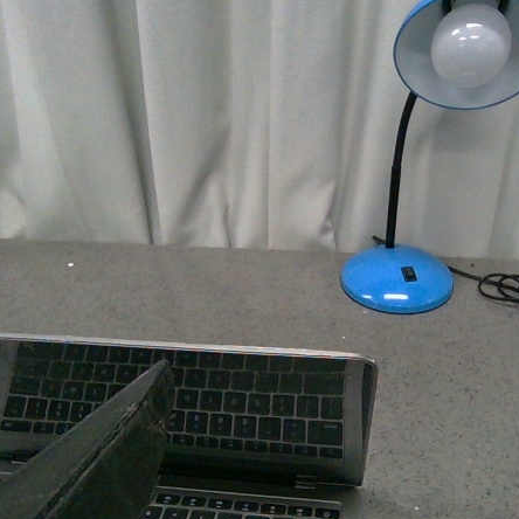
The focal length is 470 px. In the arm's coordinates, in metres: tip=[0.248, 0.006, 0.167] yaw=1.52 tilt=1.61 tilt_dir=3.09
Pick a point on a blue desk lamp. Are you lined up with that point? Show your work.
Blue desk lamp: pixel (471, 41)
Going straight down, the gripper lands: below the image
Error right in the image ≈ 0.107 m
Error up in the image ≈ 0.305 m
Image right, in the arm's axes = (cos(yaw), sin(yaw)) = (cos(1.52), sin(1.52)) = (0.051, 0.999)
Image up, in the arm's axes = (-sin(yaw), cos(yaw)) = (-0.999, 0.051)
Move = error right × image right + error up × image up = 0.107 × (0.051, 0.999) + 0.305 × (-0.999, 0.051) = (-0.299, 0.122) m
New position = tip + move = (0.248, 0.006) + (-0.299, 0.122) = (-0.051, 0.128) m
Distance to move = √((-0.299)² + 0.122²) = 0.323 m
Lined up (within 0.02 m)? 0.323 ≥ 0.02, so no
